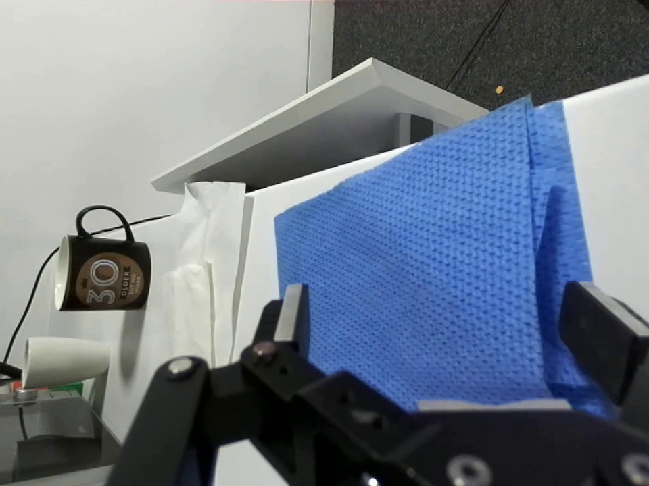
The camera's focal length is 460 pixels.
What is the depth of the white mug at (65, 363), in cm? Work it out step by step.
True size: about 6.4 cm
Opposite edges: (65, 337), (65, 383)
Apparent size = 383 - 337 = 46 px
Depth = focal length * true size / apparent size = 460 * 6.4 / 46 = 64.0 cm
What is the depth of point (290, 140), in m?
0.517
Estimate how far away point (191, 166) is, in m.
0.681
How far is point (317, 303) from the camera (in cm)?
27.4
